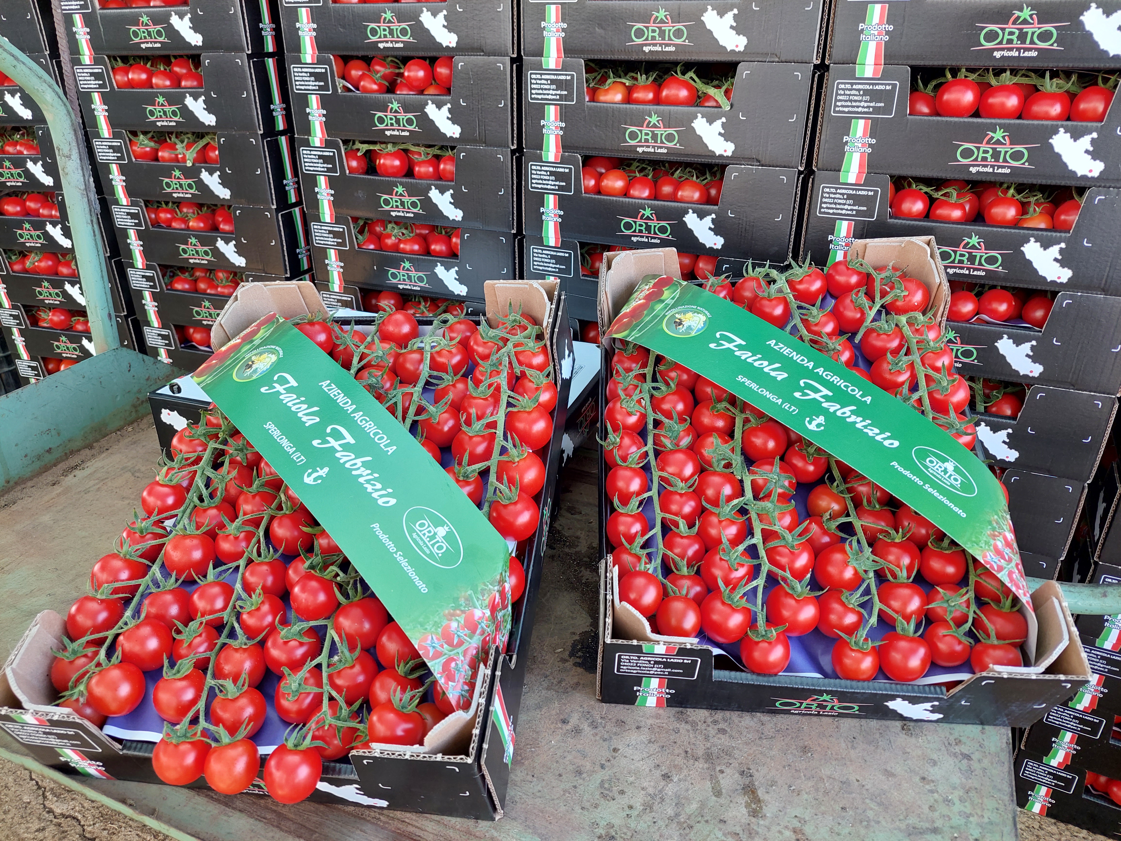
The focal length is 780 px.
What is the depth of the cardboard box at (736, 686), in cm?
64.9
